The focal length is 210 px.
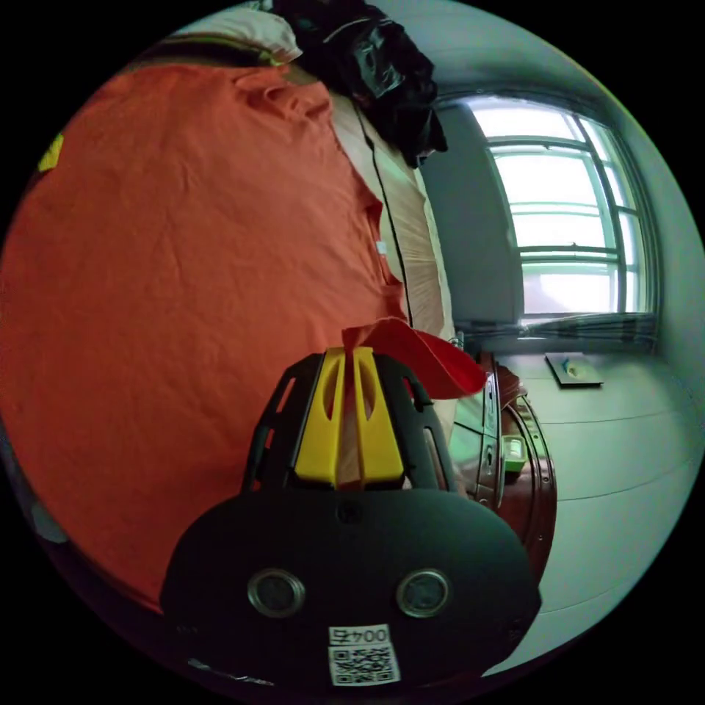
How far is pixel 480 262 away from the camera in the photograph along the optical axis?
145.8 cm

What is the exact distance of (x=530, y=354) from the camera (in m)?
1.587

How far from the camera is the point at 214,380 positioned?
0.476 ft

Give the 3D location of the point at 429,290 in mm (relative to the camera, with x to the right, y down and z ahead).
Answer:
(317, -277, 789)

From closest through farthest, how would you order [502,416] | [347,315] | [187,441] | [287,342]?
1. [187,441]
2. [287,342]
3. [347,315]
4. [502,416]

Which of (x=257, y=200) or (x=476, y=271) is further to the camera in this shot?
(x=476, y=271)

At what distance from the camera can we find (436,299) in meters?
0.898

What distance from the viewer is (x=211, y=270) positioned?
0.140 metres

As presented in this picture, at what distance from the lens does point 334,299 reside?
278 mm

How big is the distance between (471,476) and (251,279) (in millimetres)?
895

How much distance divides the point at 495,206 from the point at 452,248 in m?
0.556

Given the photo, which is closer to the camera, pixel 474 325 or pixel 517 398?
pixel 517 398

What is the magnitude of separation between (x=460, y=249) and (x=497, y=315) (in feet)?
2.312

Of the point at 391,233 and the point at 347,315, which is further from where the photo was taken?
the point at 391,233

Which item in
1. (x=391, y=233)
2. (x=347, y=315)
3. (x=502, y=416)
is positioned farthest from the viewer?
(x=502, y=416)

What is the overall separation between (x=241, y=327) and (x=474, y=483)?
2.867 ft

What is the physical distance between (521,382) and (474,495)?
1.187 m

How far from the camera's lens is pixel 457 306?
1744 mm

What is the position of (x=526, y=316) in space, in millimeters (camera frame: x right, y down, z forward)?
(1689, -400, 1545)

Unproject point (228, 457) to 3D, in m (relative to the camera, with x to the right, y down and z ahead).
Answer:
(-0.110, 0.088, 0.149)

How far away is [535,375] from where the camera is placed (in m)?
1.347

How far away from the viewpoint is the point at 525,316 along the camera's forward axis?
1.550 metres

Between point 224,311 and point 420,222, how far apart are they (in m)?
0.880
